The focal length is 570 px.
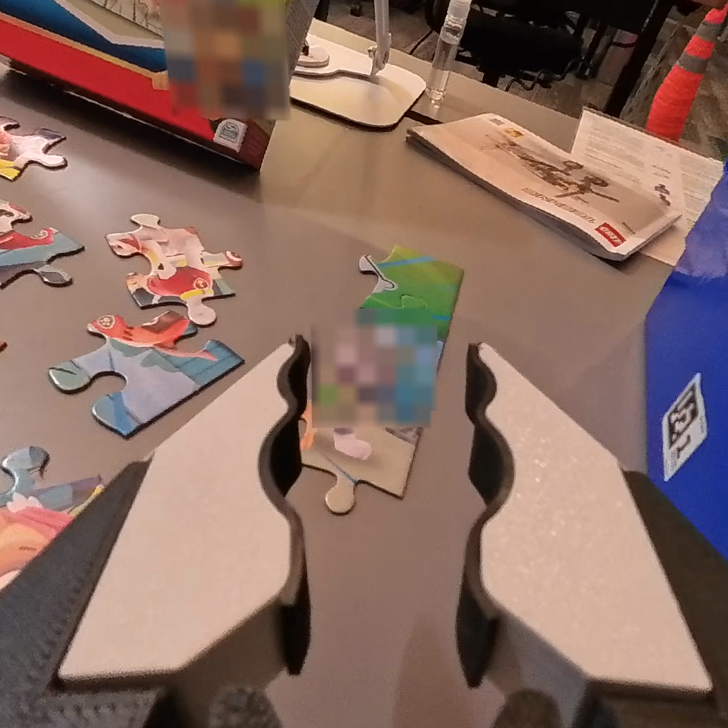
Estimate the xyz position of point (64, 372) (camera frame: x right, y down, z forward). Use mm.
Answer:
(-112, 4, 220)

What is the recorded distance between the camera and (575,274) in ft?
1.210

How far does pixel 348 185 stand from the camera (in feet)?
1.271

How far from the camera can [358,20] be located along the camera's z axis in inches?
129.43

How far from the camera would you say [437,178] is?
42.4 cm

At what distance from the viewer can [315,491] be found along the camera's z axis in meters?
0.207

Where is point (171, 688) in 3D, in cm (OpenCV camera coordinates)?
(-2.1, 3.6, 6.1)

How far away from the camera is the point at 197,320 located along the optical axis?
0.848ft

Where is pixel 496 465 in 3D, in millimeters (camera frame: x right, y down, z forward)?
(24, 18, 99)

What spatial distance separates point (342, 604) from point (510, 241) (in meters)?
0.277

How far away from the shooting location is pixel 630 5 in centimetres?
154.6

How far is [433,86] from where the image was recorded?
1.775ft

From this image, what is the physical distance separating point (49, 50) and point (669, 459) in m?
0.395

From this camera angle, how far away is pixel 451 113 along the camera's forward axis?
53.4 centimetres
